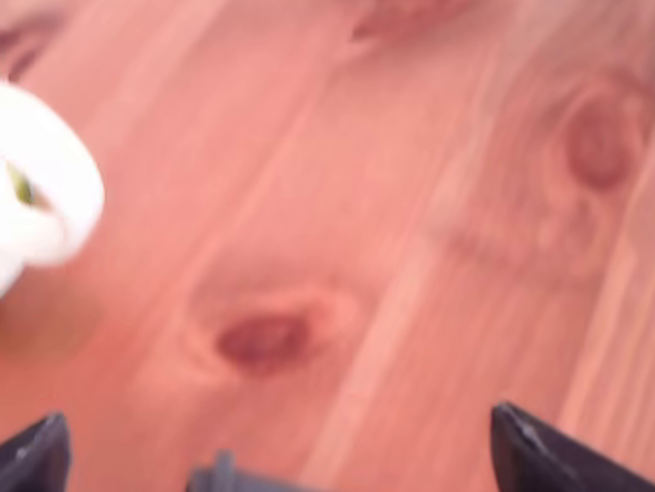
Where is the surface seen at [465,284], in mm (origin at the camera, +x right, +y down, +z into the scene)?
(34, 10, 208)

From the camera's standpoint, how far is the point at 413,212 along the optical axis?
0.726ft

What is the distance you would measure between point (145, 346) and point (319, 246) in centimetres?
5.2

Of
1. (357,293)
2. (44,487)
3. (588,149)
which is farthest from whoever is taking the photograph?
(588,149)

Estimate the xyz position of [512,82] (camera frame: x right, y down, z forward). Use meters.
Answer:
(0.054, -0.048, 0.249)

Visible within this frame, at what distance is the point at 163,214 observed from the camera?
0.731 ft

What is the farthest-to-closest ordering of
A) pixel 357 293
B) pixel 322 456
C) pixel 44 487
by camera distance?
pixel 357 293, pixel 322 456, pixel 44 487

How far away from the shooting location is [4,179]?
185mm

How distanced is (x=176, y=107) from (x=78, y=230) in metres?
0.084

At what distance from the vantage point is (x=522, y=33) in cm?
26.1

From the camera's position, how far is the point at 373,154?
9.20 inches

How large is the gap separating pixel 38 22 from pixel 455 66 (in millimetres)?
140

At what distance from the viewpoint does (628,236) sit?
216mm

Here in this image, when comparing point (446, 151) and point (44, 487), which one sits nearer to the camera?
point (44, 487)

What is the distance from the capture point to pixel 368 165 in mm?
231

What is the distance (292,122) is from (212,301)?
6.5 cm

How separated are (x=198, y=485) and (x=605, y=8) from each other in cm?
19.8

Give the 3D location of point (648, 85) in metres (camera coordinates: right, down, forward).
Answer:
(0.091, -0.046, 0.246)

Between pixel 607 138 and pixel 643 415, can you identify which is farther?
pixel 607 138

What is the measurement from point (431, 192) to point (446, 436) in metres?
0.070

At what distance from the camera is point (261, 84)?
25.2 centimetres

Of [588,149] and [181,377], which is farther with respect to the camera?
[588,149]

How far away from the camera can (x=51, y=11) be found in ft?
0.905
